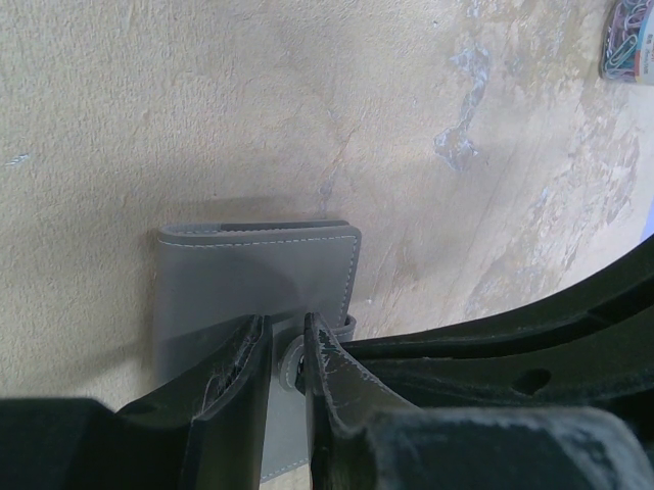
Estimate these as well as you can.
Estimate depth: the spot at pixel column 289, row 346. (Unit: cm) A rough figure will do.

About 16 centimeters

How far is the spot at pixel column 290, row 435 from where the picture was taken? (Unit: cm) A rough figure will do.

About 18 centimeters

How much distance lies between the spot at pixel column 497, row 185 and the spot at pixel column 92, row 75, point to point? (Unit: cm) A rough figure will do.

About 21 centimeters

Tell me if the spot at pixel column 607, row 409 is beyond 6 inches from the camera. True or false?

False

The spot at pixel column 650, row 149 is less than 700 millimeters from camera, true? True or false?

True

